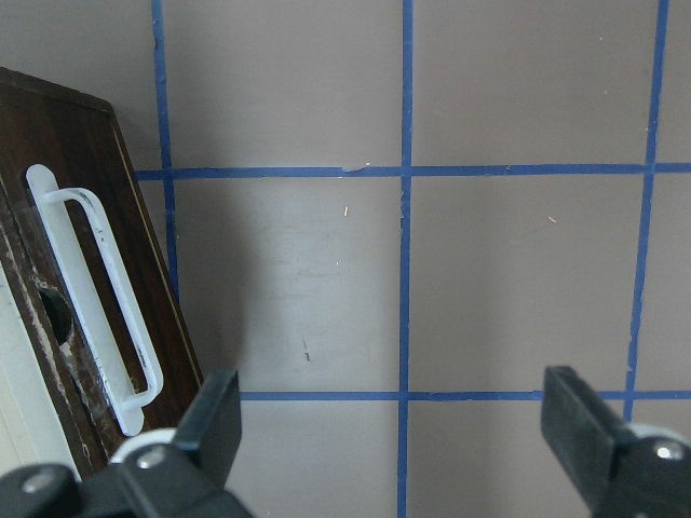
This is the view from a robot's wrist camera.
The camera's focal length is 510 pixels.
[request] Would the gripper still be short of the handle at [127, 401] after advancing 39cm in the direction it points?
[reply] nope
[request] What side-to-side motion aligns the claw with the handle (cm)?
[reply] 17.9cm left.
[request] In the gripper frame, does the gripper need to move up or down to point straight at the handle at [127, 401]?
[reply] Down.
